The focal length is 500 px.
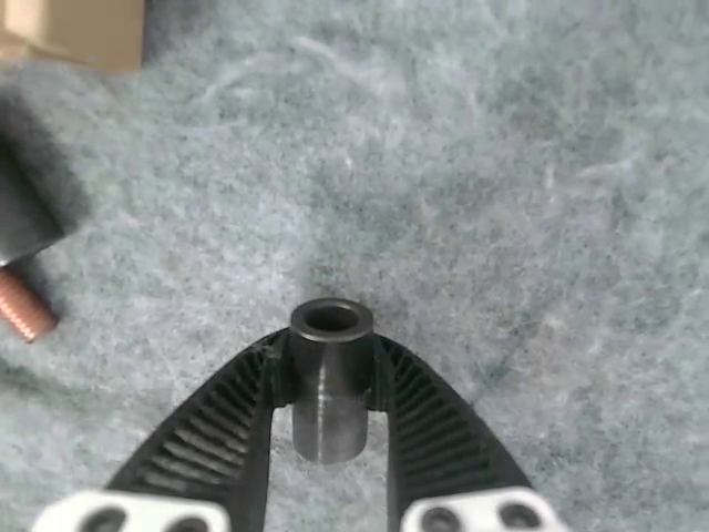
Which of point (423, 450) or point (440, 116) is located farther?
point (440, 116)

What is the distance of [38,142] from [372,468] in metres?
0.121

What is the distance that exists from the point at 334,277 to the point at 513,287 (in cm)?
4.7

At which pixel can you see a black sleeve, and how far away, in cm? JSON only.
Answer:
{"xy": [328, 405], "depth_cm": 11.2}

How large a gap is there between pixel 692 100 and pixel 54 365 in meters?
0.175

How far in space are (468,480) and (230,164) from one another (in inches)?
3.44

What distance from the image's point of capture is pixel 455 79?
0.389 feet

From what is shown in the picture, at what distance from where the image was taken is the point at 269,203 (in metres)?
0.125

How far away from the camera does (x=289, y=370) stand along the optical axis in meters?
0.115

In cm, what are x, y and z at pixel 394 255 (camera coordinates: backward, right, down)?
(-12.9, 0.8, -0.3)

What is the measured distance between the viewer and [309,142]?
121mm

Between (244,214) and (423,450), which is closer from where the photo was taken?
(423,450)

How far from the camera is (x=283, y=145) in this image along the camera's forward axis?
121 millimetres

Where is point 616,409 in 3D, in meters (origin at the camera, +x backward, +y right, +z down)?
(-0.140, 0.070, 0.040)

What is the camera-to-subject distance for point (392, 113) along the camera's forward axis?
12.0 cm

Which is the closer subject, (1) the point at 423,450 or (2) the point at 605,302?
(1) the point at 423,450

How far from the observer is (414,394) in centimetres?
10.4

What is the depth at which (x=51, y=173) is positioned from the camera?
0.397ft
